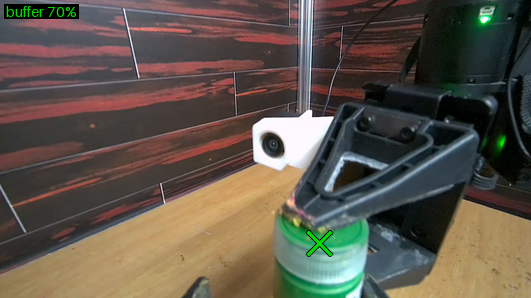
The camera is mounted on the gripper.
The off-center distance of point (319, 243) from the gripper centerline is 0.013m right.
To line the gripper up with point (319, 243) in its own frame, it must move 0.030m up.
